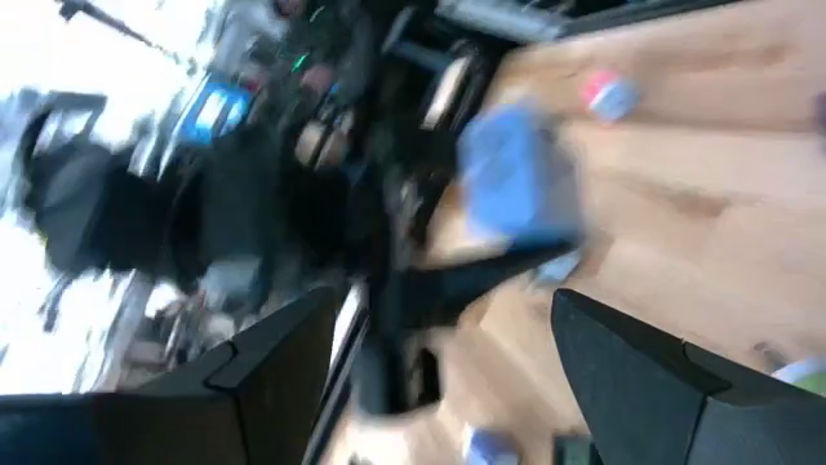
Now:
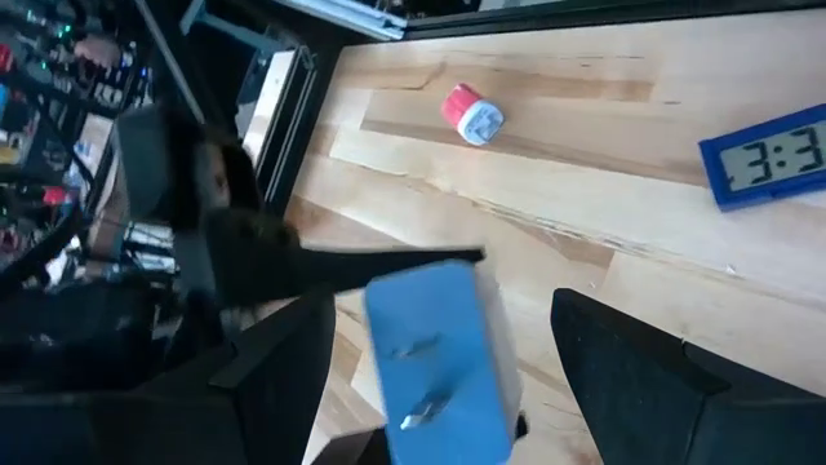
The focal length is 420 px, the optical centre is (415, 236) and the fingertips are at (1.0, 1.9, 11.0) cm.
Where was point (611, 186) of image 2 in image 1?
[731, 147]
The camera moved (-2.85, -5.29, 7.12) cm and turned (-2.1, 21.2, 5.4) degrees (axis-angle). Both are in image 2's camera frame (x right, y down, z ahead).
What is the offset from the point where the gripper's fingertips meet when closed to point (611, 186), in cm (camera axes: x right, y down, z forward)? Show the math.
In image 1: (731, 147)
Lens distortion: small
Corrected for the turn = (731, 147) rotated by (2.1, -21.2, -5.4) degrees = (527, 129)
Parallax in x = 527 − 611 = -84 px
Pixels from centre = 527 − 415 = 112 px
Depth = (focal length × move right − pixels from centre × move ahead) ÷ parallax = (420 × (-2.85) − 112 × 7.12) ÷ (-84) = (-1197 − 797.44) ÷ (-84) = -1994.44 ÷ (-84) = 23.7 cm
Right of the camera = (x − centre x) × depth ÷ focal length = (611 − 415) × 23.7 ÷ 420 = 11.1 cm
Down from the camera = (y − centre y) × depth ÷ focal length = (186 − 236) × 23.7 ÷ 420 = -2.8 cm
Offset = (right, down, depth) − fingertips = (11.1, -2.8, 23.7) − (1.0, 1.9, 11.0) = (10.1, -4.7, 12.7) cm
Between the fingers? no
